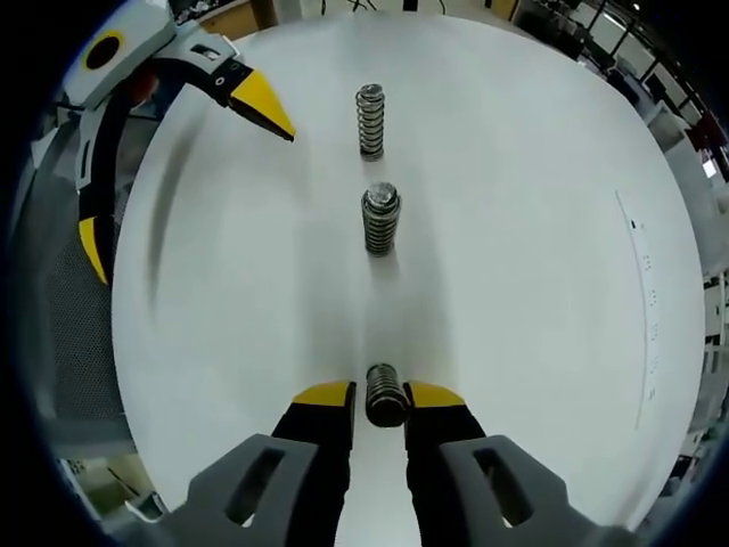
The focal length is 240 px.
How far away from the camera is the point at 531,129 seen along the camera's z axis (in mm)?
169

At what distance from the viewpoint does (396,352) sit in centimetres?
13.2

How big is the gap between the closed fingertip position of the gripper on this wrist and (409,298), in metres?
0.054

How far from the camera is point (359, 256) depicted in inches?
5.59

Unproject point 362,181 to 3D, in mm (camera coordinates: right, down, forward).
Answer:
(-7, -64, 152)

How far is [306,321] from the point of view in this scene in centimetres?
13.5

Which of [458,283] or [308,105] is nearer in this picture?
[458,283]

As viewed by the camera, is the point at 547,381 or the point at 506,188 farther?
the point at 506,188

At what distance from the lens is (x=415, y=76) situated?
17.9 cm

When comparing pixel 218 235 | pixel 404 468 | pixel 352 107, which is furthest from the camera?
pixel 352 107

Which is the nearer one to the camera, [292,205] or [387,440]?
[387,440]

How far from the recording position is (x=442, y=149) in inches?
6.23

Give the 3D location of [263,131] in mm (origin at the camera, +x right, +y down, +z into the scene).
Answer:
(-94, -126, 163)

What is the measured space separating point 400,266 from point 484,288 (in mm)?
55

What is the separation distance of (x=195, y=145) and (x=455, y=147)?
0.244 metres

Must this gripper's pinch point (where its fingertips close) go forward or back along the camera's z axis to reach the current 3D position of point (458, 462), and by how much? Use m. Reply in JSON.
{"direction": "back", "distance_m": 0.079}

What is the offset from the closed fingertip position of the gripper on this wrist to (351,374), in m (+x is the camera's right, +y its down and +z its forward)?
(-0.017, -0.007, 0.003)

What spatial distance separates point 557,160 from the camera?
0.533 feet

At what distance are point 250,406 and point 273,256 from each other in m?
0.098

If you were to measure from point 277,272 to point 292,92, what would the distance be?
0.597 ft

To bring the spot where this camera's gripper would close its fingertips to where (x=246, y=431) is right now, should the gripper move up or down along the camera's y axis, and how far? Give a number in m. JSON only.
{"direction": "down", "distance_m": 0.039}

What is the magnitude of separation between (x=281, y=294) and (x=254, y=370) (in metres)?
0.052

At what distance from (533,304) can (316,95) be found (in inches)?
9.85

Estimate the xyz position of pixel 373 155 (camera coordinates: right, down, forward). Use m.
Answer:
(-0.001, -0.084, 0.150)

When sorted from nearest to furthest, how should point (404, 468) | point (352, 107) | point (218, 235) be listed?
point (404, 468), point (218, 235), point (352, 107)

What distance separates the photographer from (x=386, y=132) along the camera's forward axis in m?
0.161

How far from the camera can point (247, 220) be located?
0.147 m
